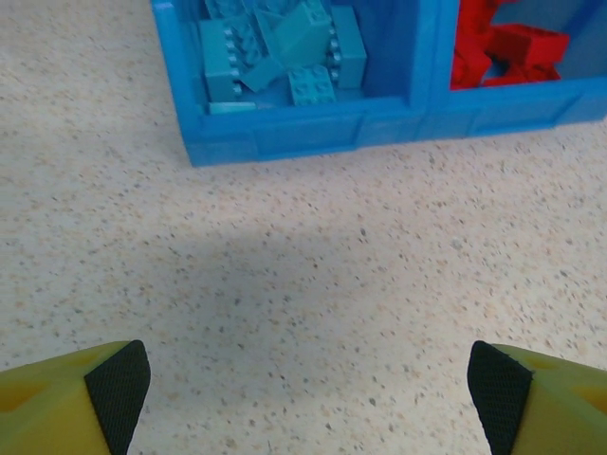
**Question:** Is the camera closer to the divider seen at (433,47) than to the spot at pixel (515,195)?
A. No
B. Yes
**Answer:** B. Yes

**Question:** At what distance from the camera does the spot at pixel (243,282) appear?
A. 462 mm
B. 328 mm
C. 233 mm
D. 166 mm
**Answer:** C. 233 mm

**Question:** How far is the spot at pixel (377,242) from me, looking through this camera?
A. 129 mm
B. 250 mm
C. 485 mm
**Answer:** B. 250 mm

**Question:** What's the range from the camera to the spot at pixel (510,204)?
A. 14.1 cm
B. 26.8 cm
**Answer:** B. 26.8 cm

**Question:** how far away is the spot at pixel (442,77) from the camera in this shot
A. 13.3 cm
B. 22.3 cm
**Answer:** B. 22.3 cm

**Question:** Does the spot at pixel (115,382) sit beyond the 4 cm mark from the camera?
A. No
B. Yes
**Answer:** B. Yes

